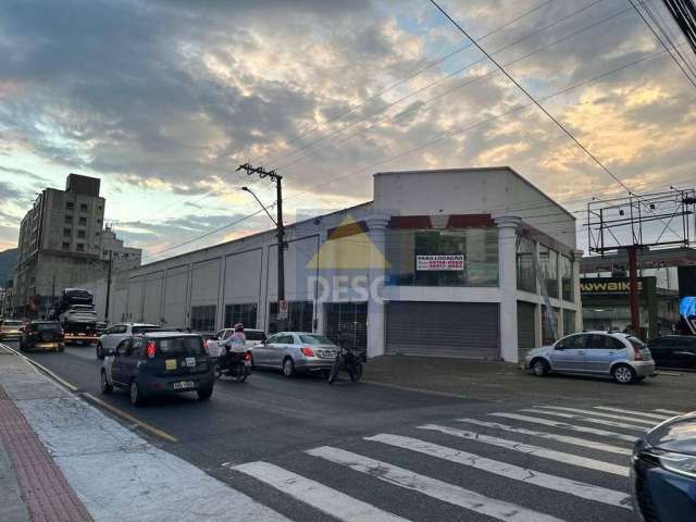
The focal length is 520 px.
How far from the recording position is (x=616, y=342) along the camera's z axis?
17.4m

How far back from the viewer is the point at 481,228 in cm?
2698

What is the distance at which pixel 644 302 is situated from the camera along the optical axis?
4594 cm

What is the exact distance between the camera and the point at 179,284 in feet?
171

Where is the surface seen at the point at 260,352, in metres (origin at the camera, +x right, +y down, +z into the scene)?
(-3.31, 3.48, 19.75)

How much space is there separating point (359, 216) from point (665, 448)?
84.4 feet

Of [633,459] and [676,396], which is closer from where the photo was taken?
[633,459]

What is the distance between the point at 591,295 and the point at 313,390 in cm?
4071

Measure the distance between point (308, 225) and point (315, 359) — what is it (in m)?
16.5

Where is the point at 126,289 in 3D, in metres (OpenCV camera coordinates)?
(-30.09, 3.92, 71.00)

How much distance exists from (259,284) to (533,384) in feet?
78.8

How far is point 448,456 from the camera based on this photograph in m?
6.86

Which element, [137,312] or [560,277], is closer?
[560,277]

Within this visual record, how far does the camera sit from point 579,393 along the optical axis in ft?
49.0

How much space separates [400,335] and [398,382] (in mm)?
9308

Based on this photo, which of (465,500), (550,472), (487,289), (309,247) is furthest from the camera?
(309,247)

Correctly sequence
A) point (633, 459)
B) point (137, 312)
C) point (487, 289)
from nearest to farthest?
point (633, 459) → point (487, 289) → point (137, 312)

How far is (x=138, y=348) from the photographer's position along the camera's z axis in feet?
39.3

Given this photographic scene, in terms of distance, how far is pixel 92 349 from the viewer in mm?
31906

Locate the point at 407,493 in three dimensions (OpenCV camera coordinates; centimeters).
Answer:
(62, 241, 542)

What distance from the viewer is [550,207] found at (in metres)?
33.4

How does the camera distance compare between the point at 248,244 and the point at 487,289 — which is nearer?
the point at 487,289

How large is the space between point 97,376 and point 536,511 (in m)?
15.7
